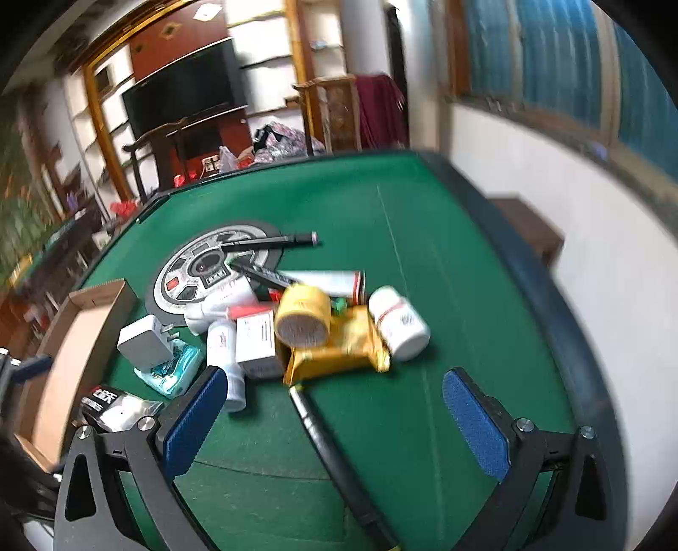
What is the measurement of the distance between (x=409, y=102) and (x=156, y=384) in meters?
1.955

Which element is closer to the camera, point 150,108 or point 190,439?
point 190,439

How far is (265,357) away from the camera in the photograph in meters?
0.186

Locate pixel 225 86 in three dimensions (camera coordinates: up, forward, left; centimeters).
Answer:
(162.6, 144.2, 86.7)

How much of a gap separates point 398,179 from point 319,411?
443 millimetres

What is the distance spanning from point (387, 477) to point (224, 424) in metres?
0.132

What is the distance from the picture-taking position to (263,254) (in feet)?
1.098

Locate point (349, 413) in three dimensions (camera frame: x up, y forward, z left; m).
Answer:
(-0.090, 0.180, -0.011)

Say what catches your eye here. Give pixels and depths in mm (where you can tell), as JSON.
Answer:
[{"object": "white bottle", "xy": [398, 324], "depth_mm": 193}, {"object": "black pen", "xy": [334, 457], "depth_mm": 147}, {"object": "gold packet", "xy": [339, 351], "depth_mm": 188}, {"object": "white wall", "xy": [572, 254]}, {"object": "round silver dial", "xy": [204, 267], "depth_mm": 333}, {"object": "yellow roll", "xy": [302, 321], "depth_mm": 175}]

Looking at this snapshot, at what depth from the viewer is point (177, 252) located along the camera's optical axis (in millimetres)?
380

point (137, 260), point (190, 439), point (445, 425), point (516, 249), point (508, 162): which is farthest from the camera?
point (508, 162)

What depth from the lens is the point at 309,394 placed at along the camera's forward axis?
195 mm

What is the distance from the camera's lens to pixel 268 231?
1.239ft

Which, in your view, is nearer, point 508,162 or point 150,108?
point 508,162

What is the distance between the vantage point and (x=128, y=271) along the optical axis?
0.372m

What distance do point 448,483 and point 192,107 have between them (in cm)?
251.6

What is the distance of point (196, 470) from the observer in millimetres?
150

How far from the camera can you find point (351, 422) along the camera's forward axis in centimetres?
17.4
